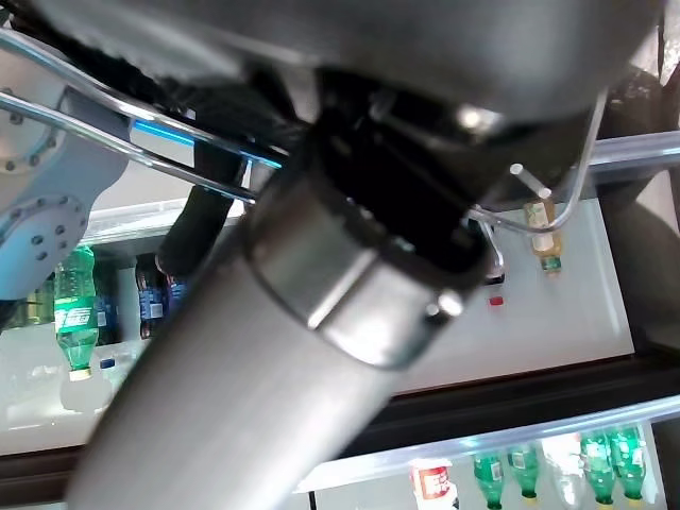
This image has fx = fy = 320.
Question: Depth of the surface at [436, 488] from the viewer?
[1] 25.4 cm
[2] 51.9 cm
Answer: 2

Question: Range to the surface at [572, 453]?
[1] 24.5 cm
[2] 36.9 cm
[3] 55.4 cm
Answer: 3

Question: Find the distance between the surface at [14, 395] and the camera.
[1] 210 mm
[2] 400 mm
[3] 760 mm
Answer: 3

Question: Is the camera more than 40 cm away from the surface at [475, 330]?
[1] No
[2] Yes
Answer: 2

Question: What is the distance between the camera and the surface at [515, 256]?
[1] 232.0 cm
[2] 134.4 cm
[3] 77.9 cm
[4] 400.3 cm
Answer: 3

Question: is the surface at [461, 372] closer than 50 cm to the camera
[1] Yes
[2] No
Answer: 2

